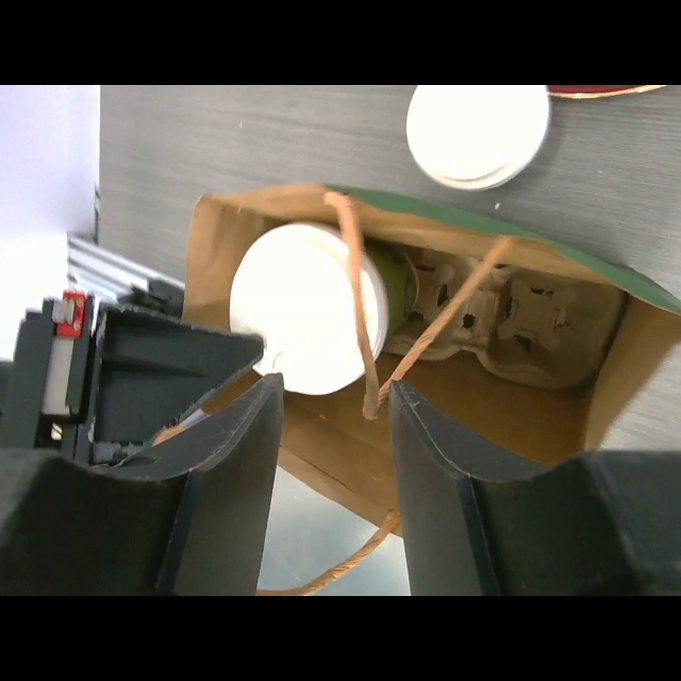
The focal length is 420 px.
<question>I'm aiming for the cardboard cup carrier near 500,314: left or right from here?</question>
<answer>Right, as far as I can tell.</answer>
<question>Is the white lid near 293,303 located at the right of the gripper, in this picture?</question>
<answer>no</answer>
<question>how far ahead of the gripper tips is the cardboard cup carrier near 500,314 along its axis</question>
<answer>0.159 m ahead.</answer>
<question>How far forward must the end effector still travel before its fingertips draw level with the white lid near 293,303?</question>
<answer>Around 0.069 m forward.</answer>
